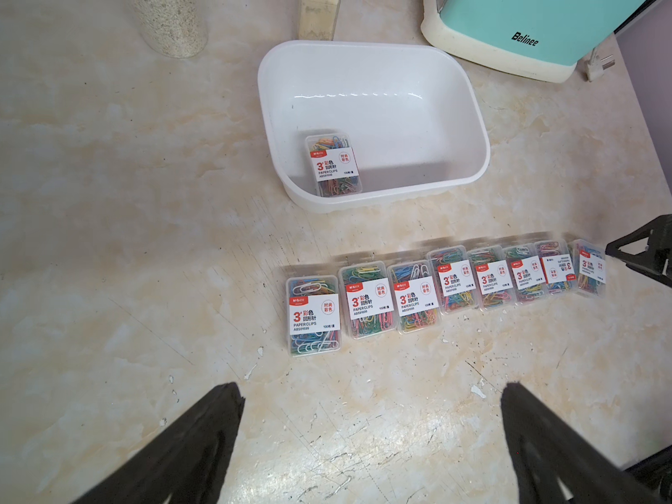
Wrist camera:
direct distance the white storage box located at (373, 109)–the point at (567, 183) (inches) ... 12.5
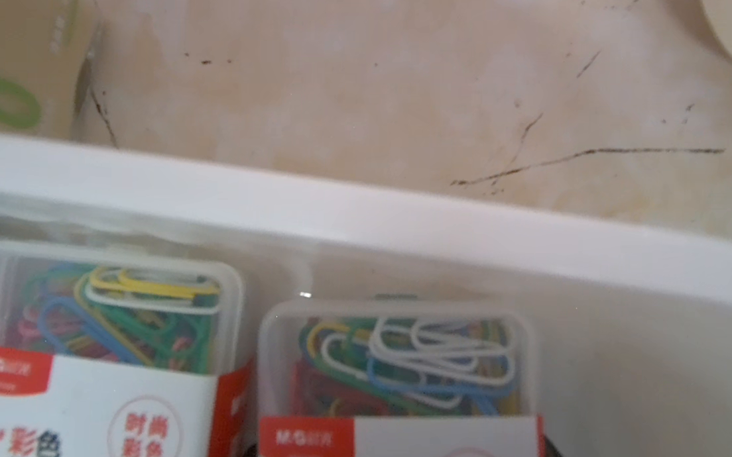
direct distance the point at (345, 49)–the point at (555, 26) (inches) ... 2.2
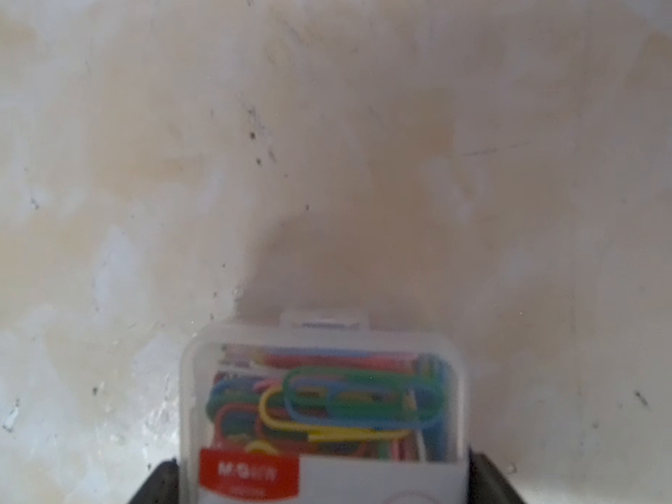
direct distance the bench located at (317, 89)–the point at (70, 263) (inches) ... 2.8
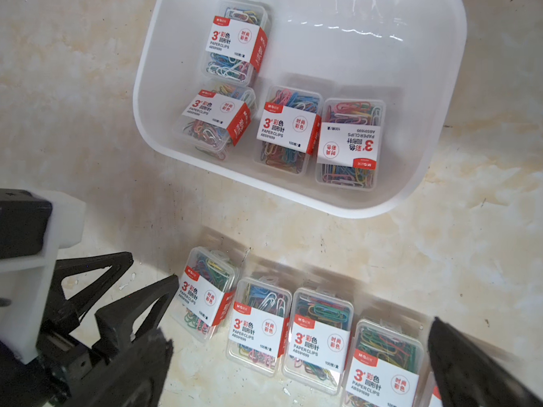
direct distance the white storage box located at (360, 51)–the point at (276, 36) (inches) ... 3.4
